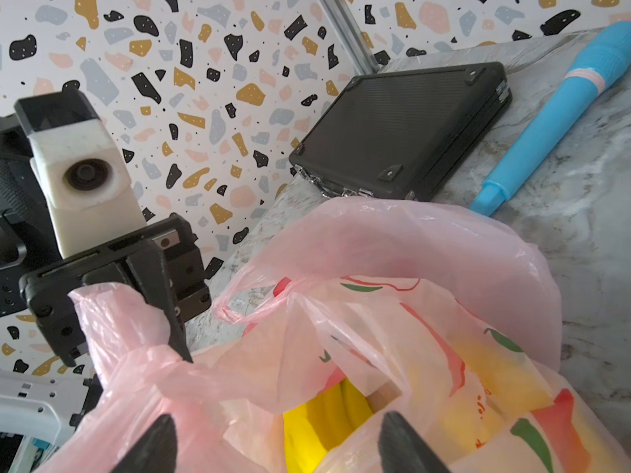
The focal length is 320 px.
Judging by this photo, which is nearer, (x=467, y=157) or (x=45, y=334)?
(x=45, y=334)

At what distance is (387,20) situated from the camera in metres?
0.664

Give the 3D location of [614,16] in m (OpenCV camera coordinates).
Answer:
(0.356, -0.246, 0.439)

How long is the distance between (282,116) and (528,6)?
44.4 cm

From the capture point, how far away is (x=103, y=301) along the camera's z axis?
0.440ft

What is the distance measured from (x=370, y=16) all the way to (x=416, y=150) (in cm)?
42.1

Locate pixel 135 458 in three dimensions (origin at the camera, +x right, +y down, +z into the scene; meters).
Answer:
(-0.042, 0.048, 0.068)

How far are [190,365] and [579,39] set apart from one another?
0.566 m

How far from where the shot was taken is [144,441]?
0.242 feet

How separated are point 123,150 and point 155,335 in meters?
0.577

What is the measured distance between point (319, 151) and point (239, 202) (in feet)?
0.858

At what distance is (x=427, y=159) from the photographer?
40.4 cm

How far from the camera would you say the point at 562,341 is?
0.277 meters

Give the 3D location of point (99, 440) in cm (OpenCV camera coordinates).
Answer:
(-7.9, 6.9, 10.6)

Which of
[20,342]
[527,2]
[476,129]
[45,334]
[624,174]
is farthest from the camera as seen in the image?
[20,342]

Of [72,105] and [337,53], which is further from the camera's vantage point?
[337,53]

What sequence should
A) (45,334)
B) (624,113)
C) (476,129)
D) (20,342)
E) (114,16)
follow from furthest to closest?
(20,342), (114,16), (476,129), (624,113), (45,334)

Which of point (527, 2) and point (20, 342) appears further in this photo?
point (20, 342)

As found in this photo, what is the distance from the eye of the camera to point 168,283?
171 mm

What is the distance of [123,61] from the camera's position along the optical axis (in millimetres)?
556

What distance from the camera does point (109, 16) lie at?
20.81 inches

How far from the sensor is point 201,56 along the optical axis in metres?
0.617

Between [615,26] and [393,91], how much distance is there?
0.242 meters
